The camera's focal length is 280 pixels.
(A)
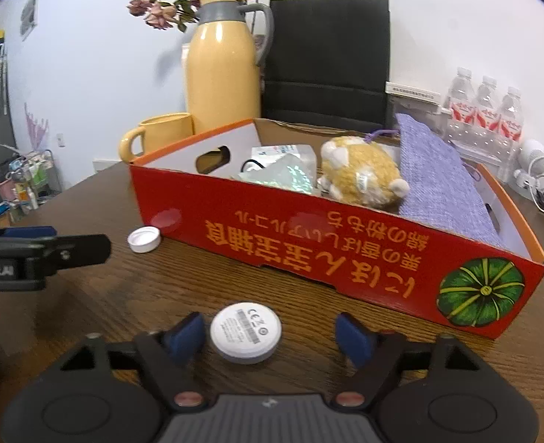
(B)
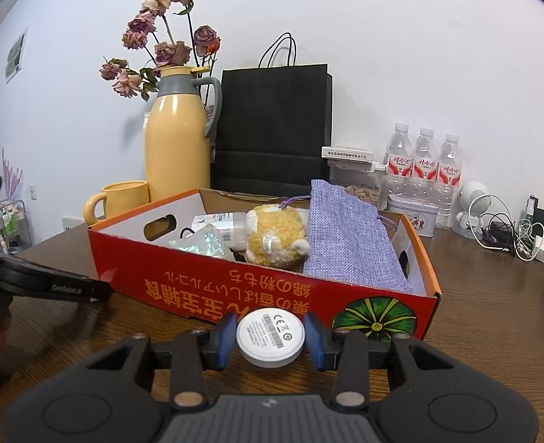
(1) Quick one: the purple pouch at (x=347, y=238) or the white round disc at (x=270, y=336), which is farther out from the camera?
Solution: That would be the purple pouch.
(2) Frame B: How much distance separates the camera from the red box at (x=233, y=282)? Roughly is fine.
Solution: Estimated at 194 mm.
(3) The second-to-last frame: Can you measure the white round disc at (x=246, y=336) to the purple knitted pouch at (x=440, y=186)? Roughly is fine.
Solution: Just about 180 mm.
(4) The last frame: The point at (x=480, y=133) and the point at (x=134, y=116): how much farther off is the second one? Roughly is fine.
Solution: Close to 296 mm.
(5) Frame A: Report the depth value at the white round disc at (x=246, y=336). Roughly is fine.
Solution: Roughly 142 mm from the viewpoint.
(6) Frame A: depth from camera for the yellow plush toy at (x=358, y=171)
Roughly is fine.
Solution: Somewhere near 186 mm.
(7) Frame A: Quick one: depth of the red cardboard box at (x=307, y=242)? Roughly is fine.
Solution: Its depth is about 170 mm.
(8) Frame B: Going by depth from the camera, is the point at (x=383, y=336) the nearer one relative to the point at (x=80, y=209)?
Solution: yes
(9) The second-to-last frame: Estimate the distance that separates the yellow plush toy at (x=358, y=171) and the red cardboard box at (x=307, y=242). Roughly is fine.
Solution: About 64 mm, straight-line.
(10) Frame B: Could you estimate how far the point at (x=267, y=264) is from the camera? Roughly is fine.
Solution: Maybe 237 mm.
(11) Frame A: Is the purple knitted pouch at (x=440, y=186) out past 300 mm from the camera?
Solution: no
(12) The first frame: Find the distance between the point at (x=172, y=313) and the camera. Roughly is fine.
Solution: I'd estimate 166 mm.
